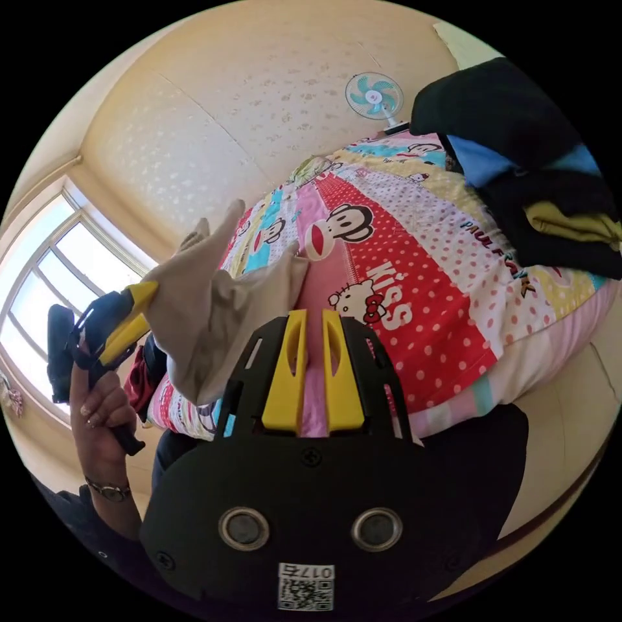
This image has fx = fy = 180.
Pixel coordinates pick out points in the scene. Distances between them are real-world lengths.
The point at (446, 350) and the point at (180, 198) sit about 210.3 cm from each other.
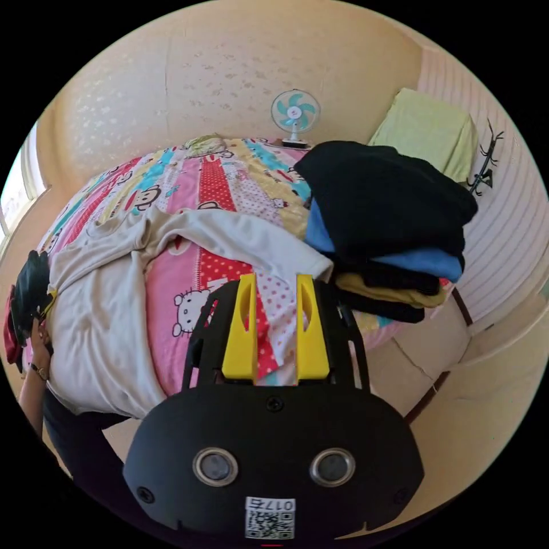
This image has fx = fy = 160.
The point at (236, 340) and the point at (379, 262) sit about 21.5 cm from each other.
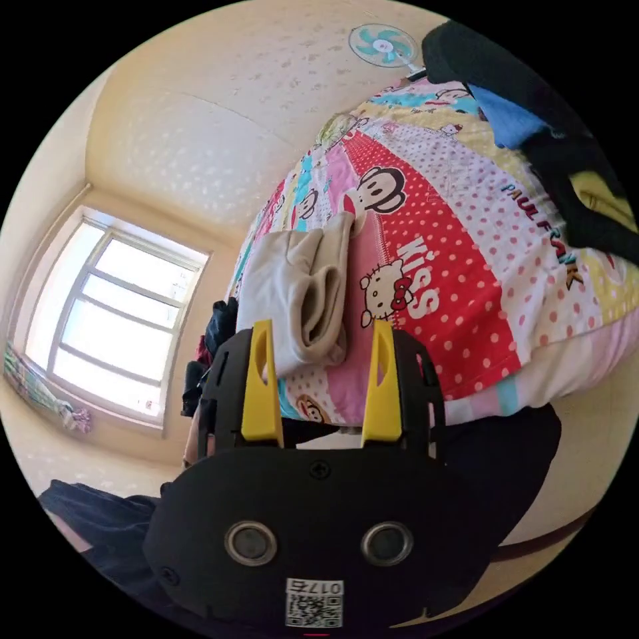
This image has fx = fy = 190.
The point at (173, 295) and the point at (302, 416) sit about 205.2 cm from each other.
